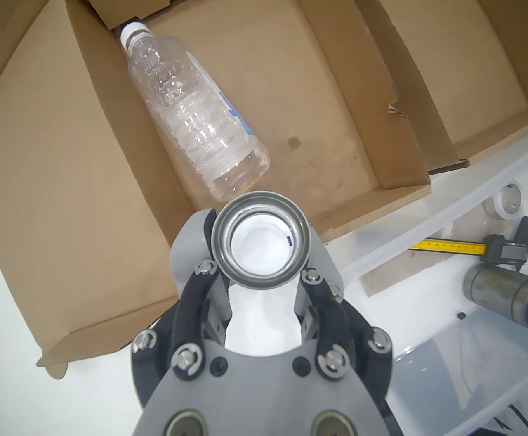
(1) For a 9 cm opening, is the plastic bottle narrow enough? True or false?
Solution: true
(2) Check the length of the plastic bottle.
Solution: about 19 cm
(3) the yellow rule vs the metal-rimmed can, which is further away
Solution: the yellow rule
